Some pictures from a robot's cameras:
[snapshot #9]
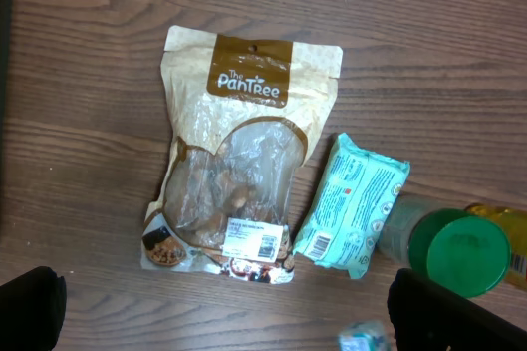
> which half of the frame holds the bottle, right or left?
right
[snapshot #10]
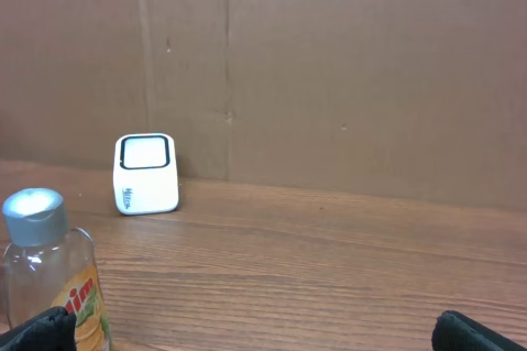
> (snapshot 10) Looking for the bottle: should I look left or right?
left
